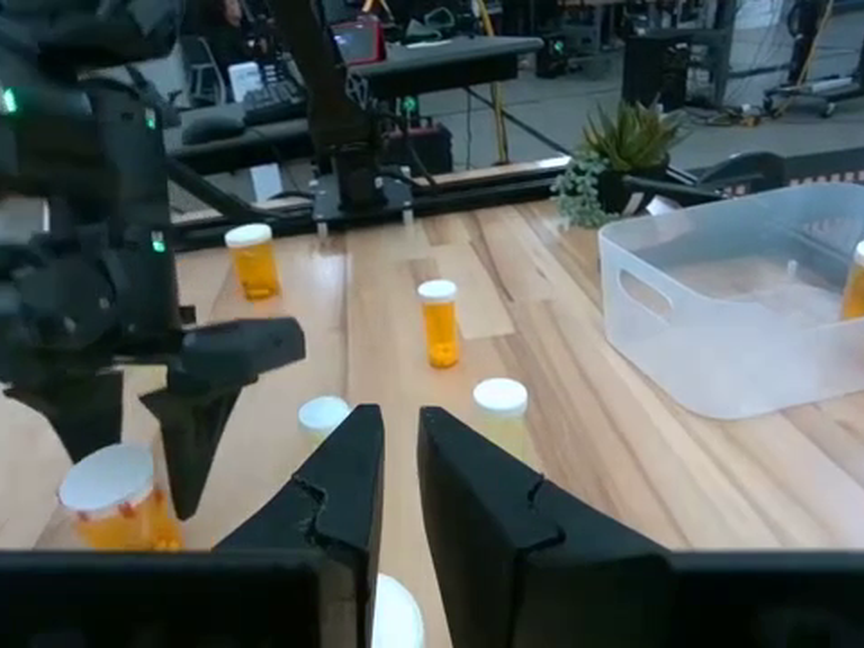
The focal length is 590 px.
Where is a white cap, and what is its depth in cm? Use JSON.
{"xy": [501, 393], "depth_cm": 29.3}
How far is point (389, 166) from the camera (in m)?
0.76
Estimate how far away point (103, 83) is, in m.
0.25
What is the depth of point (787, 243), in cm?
44.9
